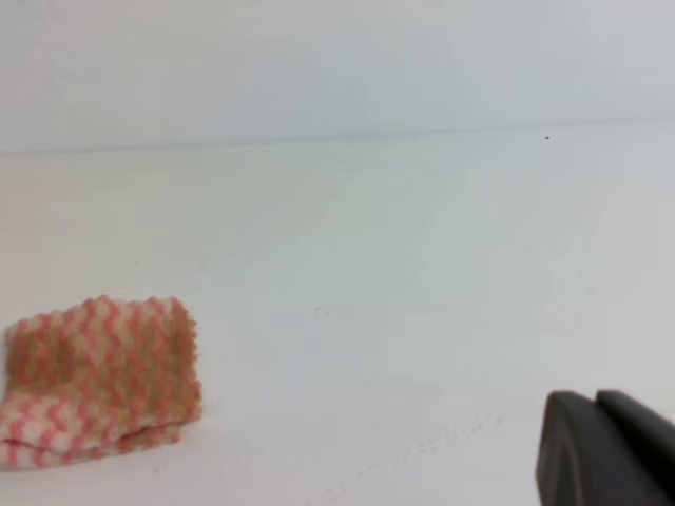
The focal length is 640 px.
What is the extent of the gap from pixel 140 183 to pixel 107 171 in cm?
3.9

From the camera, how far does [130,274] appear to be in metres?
0.416

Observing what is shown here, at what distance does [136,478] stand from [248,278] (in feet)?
0.501

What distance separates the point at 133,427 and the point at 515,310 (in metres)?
0.225

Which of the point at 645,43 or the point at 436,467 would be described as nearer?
the point at 436,467

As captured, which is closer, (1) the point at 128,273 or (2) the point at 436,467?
(2) the point at 436,467

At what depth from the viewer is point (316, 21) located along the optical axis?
1.712 ft

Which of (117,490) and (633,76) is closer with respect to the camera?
(117,490)

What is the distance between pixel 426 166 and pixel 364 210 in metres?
0.087

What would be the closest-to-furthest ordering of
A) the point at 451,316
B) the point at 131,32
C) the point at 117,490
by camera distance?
the point at 117,490 < the point at 451,316 < the point at 131,32

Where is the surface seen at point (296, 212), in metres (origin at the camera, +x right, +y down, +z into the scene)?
(-0.022, -0.044, 0.477)

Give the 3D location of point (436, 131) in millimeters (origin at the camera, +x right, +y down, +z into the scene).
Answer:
(100, -127, 582)

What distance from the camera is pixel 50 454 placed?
0.300m

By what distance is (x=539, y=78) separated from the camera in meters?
0.566

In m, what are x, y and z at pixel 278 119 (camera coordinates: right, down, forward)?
(-0.041, -0.134, 0.565)

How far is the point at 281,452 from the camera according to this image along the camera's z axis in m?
0.304

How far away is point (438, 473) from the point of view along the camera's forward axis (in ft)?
0.965

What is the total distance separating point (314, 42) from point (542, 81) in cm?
20.4

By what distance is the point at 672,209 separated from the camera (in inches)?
18.69

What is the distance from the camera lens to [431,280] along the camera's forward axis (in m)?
0.408

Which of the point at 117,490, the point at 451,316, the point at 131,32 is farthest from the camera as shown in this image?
the point at 131,32

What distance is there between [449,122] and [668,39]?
0.646 feet

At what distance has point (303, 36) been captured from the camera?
20.79 inches
